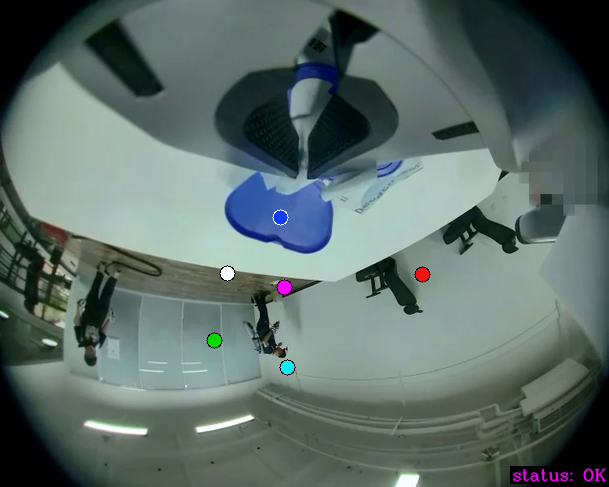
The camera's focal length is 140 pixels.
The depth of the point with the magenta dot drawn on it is 3.14 m.
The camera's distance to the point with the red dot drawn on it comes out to 1.72 m.
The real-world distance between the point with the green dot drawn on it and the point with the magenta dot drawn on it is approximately 2.39 m.
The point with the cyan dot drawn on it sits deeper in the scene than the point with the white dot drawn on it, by 0.99 m.
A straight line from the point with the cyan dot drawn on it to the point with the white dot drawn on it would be 2.95 m long.
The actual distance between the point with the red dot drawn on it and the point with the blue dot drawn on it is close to 2.42 m.
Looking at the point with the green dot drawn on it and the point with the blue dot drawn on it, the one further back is the point with the green dot drawn on it.
